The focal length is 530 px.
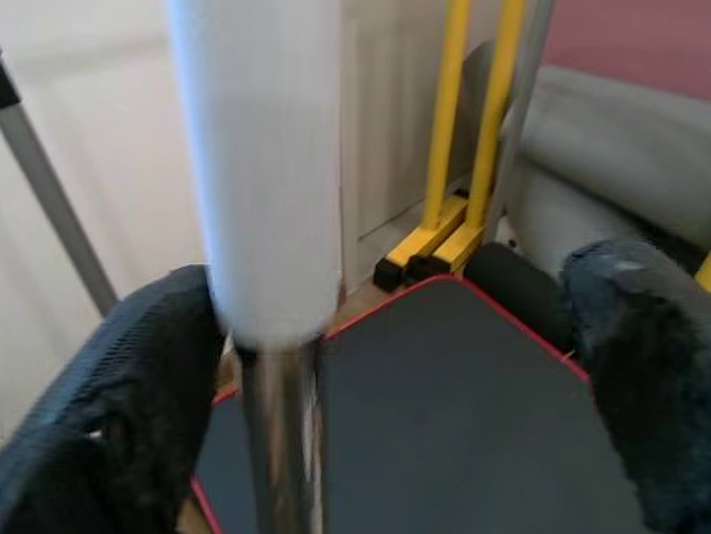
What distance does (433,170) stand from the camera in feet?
3.531

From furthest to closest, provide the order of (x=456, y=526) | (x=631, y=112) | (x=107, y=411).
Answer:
(x=631, y=112), (x=456, y=526), (x=107, y=411)

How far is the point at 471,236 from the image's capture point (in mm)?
1162

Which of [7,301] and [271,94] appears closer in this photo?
[271,94]

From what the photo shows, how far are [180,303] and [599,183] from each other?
0.955 metres

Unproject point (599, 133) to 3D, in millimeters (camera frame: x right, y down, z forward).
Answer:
(413, -226, 899)

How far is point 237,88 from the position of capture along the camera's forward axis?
0.211 feet

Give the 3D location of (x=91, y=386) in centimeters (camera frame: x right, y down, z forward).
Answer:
(-3.2, 1.4, 6.4)

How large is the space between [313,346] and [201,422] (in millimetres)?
23

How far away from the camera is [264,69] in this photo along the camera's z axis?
0.063m

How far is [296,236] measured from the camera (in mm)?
76

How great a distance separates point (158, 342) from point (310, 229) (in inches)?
1.06

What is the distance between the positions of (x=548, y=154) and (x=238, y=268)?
94.1 cm

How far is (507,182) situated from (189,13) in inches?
36.51

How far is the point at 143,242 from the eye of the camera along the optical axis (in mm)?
713

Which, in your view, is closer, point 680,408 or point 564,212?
point 680,408

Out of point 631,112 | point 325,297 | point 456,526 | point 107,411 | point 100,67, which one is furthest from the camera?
point 631,112

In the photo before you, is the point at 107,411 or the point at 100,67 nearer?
the point at 107,411

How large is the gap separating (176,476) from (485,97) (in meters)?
1.061

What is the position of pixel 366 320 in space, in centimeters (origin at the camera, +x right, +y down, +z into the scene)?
(0.9, 4.9, 49.7)

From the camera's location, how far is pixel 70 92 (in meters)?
0.547

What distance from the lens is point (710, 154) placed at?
0.861 metres

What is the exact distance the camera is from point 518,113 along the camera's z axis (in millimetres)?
807
